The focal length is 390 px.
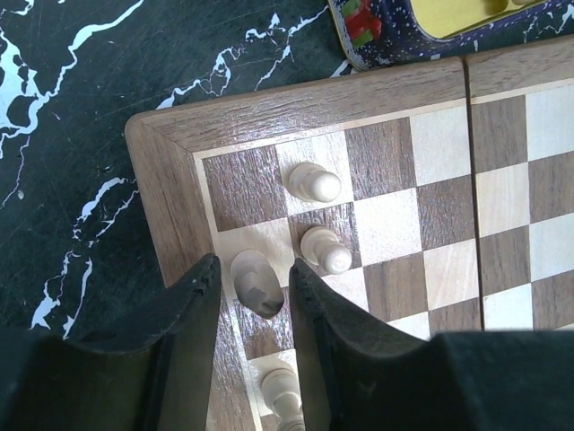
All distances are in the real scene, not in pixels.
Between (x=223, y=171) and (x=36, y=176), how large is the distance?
3.29 inches

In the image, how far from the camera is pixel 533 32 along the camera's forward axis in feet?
0.669

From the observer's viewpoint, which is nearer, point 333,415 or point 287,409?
point 333,415

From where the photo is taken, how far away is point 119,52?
16.0cm

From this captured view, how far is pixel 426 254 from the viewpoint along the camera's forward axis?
0.184 m

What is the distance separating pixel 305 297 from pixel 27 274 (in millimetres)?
138

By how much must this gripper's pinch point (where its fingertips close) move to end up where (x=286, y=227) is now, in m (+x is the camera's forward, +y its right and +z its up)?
(0.017, 0.013, 0.014)

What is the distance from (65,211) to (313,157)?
0.366 ft

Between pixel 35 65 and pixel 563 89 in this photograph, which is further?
pixel 563 89

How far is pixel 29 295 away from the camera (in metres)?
0.168

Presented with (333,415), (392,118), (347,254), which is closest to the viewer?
(333,415)

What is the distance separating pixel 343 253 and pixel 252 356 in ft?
0.223

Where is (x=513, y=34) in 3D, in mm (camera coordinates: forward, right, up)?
(201, 113, 90)

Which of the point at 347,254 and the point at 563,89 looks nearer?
the point at 347,254

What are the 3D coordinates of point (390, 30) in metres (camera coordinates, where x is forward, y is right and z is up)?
(0.142, 0.037, 0.066)

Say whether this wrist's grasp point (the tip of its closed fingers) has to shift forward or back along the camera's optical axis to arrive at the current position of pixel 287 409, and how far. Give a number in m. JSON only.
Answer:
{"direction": "forward", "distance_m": 0.024}

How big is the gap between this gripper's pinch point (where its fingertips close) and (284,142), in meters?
0.051

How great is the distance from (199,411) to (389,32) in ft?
0.456

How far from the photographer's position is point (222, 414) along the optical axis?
176mm

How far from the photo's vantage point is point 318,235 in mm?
161

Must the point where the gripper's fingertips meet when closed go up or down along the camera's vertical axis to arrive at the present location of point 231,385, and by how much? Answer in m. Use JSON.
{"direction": "down", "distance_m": 0.058}

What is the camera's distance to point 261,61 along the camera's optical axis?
0.175 metres

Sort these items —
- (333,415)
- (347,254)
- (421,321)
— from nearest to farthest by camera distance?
(333,415) < (347,254) < (421,321)

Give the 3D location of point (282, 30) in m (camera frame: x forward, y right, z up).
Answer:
(0.175, -0.002, 0.083)

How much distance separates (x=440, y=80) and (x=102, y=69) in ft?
0.472

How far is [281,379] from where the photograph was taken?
17.4 cm

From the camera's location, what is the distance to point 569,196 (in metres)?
0.198
